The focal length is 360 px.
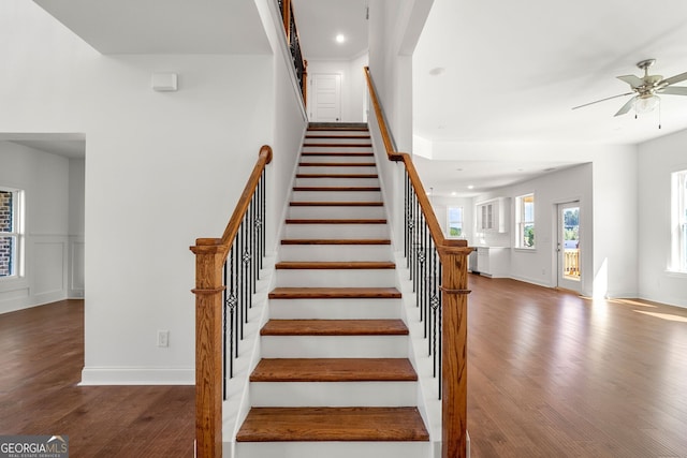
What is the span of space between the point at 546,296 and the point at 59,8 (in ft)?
26.5

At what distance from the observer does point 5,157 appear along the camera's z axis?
5762 millimetres

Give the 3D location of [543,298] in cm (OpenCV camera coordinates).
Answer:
(381, 133, 695)

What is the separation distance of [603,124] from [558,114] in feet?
3.32

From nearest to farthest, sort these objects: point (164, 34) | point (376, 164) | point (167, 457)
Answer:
point (167, 457), point (164, 34), point (376, 164)

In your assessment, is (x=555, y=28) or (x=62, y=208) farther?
(x=62, y=208)

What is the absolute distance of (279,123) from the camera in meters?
3.32

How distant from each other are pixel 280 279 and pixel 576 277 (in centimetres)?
766

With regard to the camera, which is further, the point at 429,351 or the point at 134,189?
the point at 134,189

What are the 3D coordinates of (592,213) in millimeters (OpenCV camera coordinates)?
(4817, -291, 7074)

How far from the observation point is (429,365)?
2.09 meters

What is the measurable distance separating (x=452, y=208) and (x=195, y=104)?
11.8 m

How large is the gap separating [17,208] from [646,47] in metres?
8.90

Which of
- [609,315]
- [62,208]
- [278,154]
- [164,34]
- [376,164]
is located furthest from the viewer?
[62,208]

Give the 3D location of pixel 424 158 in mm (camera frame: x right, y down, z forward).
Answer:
(1576, -1378, 7098)

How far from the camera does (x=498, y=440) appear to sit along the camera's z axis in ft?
7.14

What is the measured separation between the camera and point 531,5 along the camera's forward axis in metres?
3.01

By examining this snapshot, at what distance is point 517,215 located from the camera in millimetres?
10266

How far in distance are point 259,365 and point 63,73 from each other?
9.38 ft

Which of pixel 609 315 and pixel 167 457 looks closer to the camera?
pixel 167 457

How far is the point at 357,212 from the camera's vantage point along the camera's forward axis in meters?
3.77

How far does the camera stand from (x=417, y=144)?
6.80m

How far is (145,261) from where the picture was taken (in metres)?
2.97
